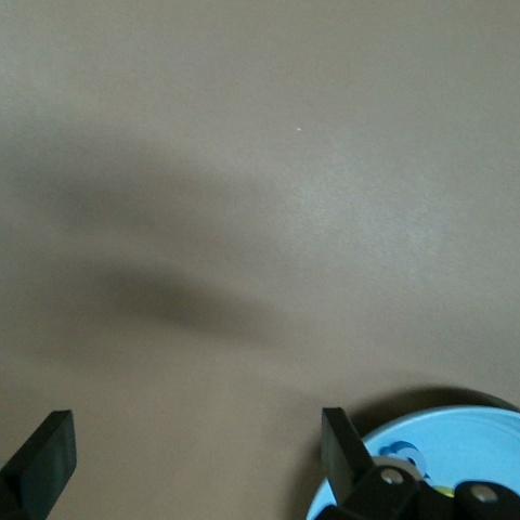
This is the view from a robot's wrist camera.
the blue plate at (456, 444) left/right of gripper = right
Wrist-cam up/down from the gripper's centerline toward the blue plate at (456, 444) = down
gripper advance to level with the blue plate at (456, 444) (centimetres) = 9.5
